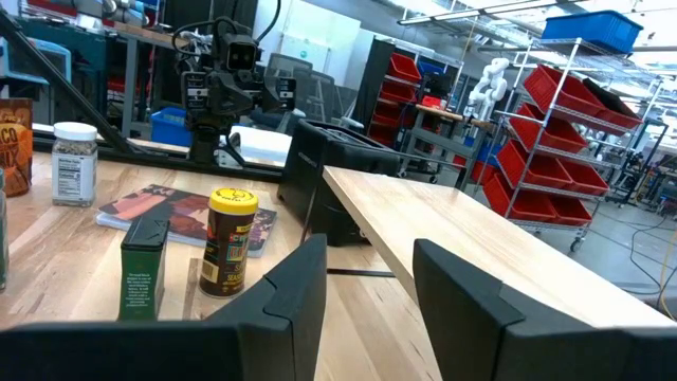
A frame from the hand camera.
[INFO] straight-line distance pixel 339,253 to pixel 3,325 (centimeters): 37.3
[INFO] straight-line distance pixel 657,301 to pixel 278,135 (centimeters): 322.3
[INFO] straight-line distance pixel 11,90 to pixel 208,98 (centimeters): 262.8
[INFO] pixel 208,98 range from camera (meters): 0.517
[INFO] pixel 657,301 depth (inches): 107.2
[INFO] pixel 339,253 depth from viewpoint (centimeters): 53.2
